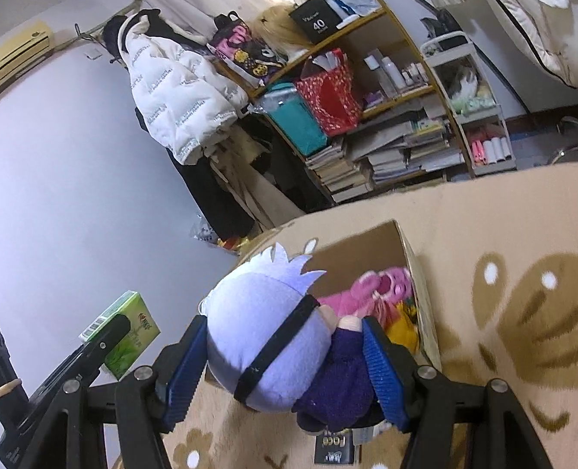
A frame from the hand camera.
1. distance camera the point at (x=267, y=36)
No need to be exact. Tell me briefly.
Close to 862 mm.
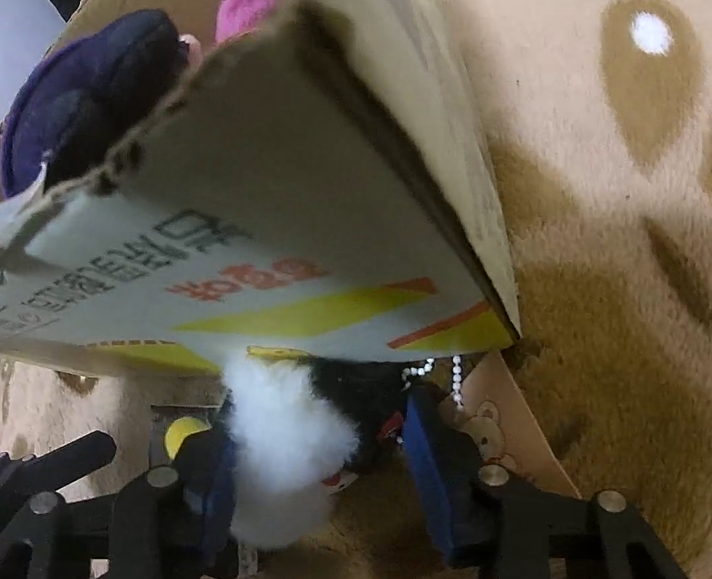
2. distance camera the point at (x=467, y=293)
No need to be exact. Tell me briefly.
Close to 67 mm.
